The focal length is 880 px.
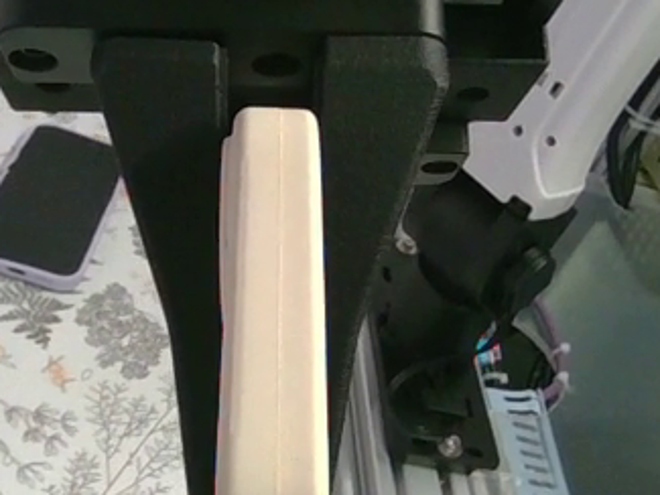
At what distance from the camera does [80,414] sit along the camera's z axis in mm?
465

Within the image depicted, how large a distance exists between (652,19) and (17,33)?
1.107ft

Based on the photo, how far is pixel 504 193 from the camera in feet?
1.575

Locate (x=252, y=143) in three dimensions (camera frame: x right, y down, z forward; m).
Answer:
(-0.011, -0.014, 0.120)

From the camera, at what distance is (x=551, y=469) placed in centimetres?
56.3

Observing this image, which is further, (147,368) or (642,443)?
(642,443)

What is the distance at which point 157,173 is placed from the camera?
0.134 meters

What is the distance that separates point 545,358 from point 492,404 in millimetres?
72

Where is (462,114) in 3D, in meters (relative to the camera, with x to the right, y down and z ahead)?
(0.026, -0.027, 0.181)

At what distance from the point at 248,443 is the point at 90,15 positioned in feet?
0.238

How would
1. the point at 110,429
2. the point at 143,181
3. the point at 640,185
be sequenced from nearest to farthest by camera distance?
the point at 143,181, the point at 110,429, the point at 640,185

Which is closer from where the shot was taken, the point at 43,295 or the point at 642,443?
the point at 43,295

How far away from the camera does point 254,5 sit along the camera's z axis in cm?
13.5

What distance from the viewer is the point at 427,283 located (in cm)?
54.6

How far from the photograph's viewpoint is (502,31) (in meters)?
0.158

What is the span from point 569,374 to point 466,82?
509 mm

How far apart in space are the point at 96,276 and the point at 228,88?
0.424 meters

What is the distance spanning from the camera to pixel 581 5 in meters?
0.420

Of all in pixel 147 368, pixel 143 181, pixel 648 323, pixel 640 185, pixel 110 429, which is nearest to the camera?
pixel 143 181

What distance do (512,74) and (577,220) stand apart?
674mm

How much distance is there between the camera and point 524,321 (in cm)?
66.1

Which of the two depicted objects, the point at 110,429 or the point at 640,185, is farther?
the point at 640,185

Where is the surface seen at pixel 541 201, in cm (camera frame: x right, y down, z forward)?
(10.8, -2.4, 46.8)
